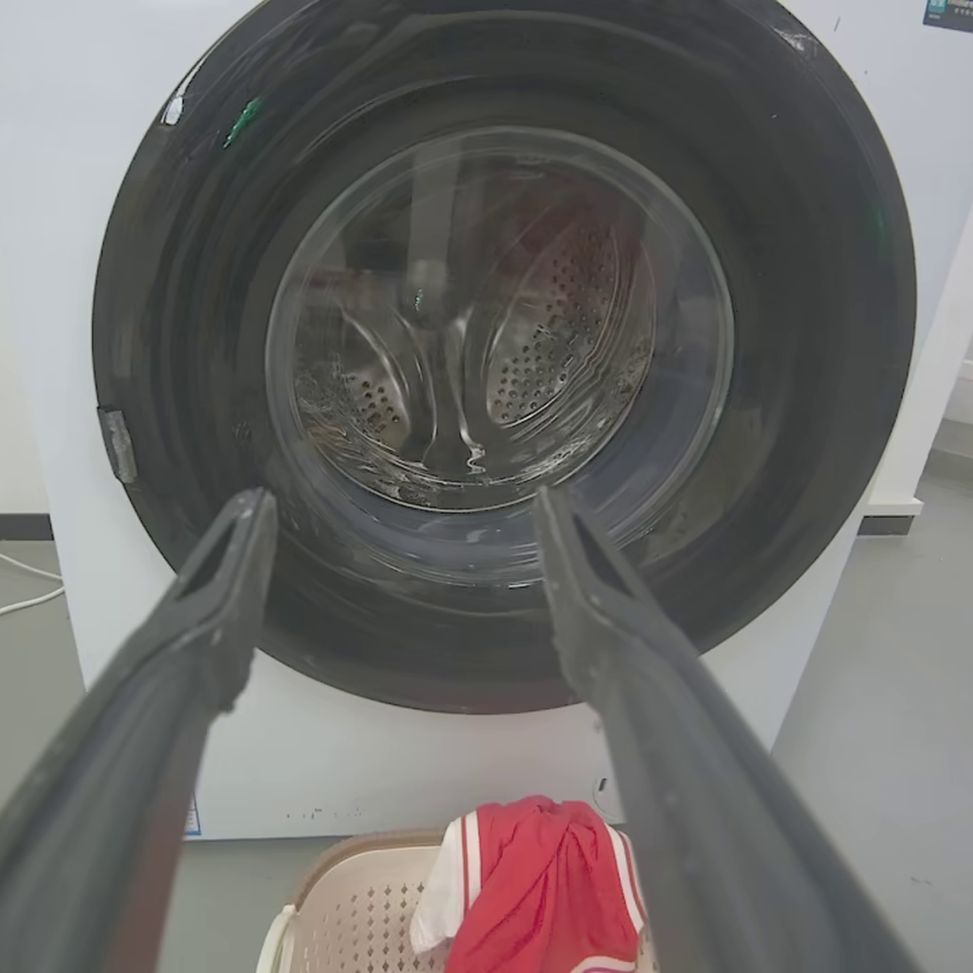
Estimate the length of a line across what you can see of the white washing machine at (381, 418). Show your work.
True size ~ 54.0 cm
Endpoints: (35, 418), (892, 418)
Size in pixels = 892 - 35 = 857 px
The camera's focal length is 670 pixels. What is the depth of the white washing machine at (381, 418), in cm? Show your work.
Depth = focal length * true size / size in pixels = 670 * 54.0 / 857 = 42.2 cm
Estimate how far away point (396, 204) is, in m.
0.407
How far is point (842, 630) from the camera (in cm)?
98.8
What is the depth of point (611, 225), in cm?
42.2
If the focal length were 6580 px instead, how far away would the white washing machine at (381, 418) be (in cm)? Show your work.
Depth = focal length * true size / size in pixels = 6580 * 54.0 / 857 = 414.6 cm
